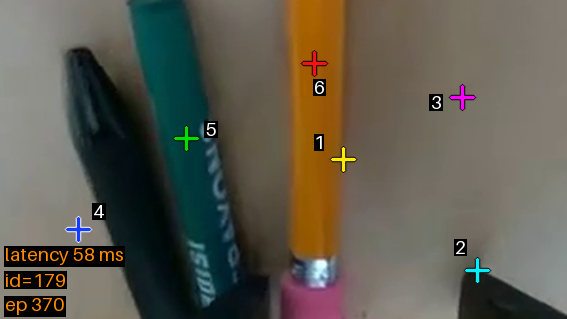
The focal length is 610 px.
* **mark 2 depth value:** 10.5 centimetres
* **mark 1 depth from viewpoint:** 9.8 centimetres
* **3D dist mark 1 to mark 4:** 4.9 centimetres
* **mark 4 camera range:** 11.0 centimetres
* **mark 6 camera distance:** 8.6 centimetres
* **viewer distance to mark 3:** 9.0 centimetres
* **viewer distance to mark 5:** 9.3 centimetres
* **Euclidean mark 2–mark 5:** 5.5 centimetres
